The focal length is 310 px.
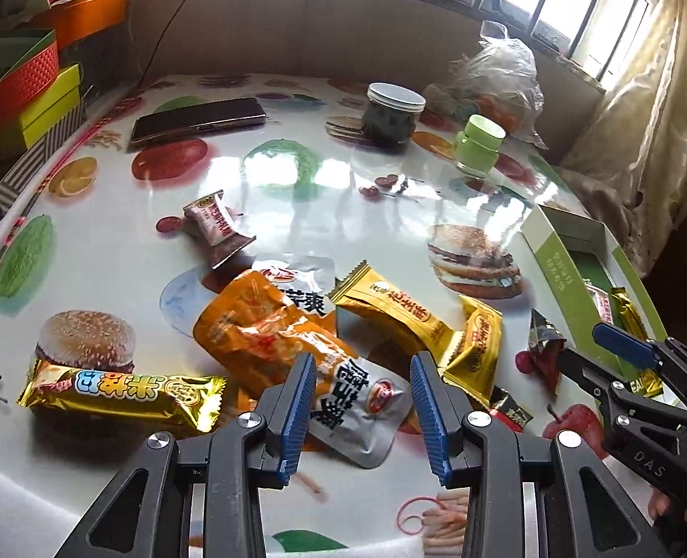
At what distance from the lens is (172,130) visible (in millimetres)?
276

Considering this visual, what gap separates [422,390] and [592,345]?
0.663 ft

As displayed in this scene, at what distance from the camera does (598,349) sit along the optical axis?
0.183 meters

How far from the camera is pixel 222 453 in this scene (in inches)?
2.55

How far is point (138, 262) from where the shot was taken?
184 mm

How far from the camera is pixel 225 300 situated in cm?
16.1

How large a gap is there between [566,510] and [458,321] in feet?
0.557

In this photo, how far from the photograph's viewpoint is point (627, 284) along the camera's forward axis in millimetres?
257

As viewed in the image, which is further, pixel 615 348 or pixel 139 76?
pixel 139 76

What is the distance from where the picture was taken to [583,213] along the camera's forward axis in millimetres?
365

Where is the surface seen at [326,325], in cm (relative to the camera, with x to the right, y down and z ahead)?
(-1.0, 2.7, 18.1)

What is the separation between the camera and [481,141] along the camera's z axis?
30.8 centimetres

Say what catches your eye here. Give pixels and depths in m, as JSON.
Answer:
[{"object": "orange packet", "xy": [261, 326], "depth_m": 0.157}, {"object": "silver pouch", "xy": [362, 405], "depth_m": 0.148}, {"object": "gold bar", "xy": [126, 389], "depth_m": 0.115}, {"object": "small red-white packet", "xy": [213, 225], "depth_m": 0.194}, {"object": "phone", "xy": [198, 119], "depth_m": 0.296}]

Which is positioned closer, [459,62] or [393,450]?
[393,450]

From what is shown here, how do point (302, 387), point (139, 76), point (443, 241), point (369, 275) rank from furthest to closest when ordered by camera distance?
point (139, 76) > point (443, 241) > point (369, 275) > point (302, 387)

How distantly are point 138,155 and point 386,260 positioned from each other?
10.88 inches

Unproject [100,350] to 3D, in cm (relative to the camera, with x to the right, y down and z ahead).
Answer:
(-14.9, 4.2, 14.2)

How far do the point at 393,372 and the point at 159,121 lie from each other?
1.191 feet
